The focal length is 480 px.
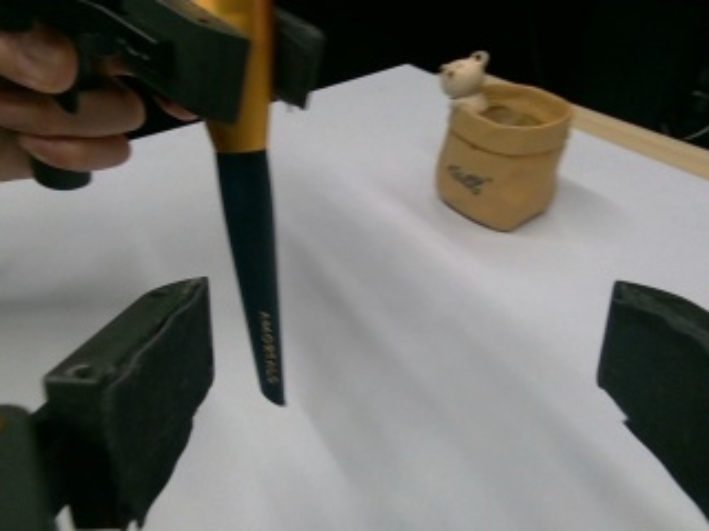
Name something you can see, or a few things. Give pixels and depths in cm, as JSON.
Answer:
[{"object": "dark handle", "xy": [253, 275], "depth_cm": 15.6}]

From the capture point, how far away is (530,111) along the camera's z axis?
33.1cm

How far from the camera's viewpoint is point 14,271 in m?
0.33

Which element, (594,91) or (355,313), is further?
(594,91)

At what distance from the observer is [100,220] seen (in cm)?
37.2

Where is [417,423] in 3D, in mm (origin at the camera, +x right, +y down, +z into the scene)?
(29, 74, 223)

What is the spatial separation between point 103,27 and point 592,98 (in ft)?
5.20

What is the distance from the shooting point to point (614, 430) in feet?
0.70

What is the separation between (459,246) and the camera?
1.054 ft

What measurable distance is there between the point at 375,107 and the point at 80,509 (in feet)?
1.61

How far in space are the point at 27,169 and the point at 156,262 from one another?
0.380ft

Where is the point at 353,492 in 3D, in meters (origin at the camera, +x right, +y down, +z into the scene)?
(0.000, 0.095, 0.201)

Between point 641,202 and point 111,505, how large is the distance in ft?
1.25

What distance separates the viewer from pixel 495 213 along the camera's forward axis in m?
0.32

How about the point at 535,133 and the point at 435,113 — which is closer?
the point at 535,133

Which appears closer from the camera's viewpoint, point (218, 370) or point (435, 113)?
point (218, 370)

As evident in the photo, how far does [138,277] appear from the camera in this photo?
12.48 inches

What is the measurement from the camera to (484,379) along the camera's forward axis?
240 millimetres
